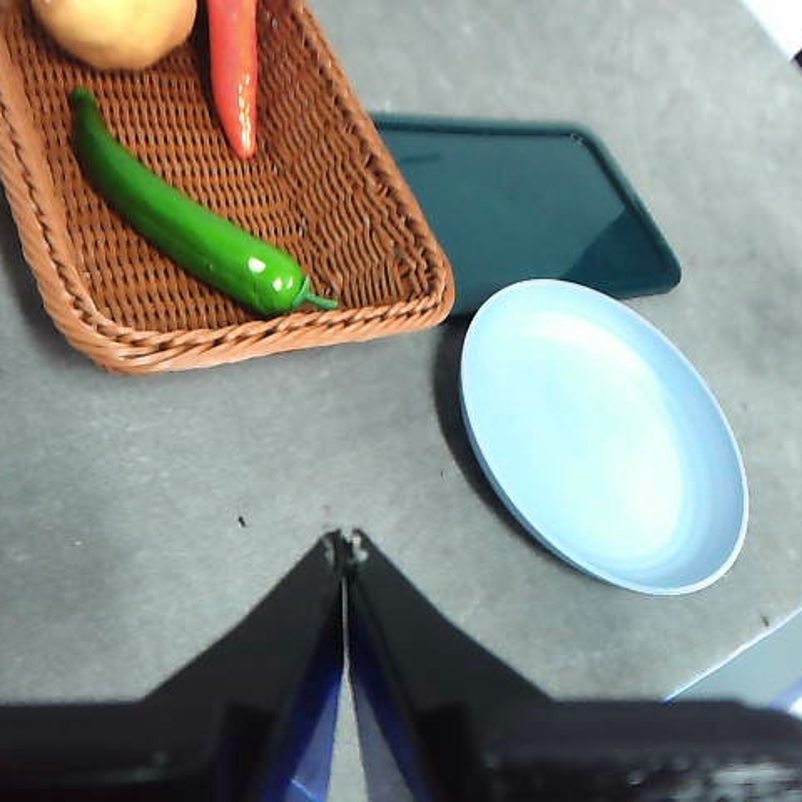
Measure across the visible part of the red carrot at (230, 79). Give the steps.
Physical size ≈ 2.5 cm
Endpoints: (211, 80), (258, 78)
Size in pixels = sqrt((258 - 211)^2 + (80 - 78)^2) = 47 px
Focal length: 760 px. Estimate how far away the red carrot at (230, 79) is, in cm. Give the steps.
Distance from the camera = focal length * physical size / size in pixels = 760 * 2.5 / 47 = 40.4 cm
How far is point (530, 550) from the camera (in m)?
0.395
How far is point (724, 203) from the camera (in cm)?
67.4
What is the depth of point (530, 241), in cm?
52.1
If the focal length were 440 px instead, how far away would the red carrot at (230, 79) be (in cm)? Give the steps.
Distance from the camera = focal length * physical size / size in pixels = 440 * 2.5 / 47 = 23.4 cm
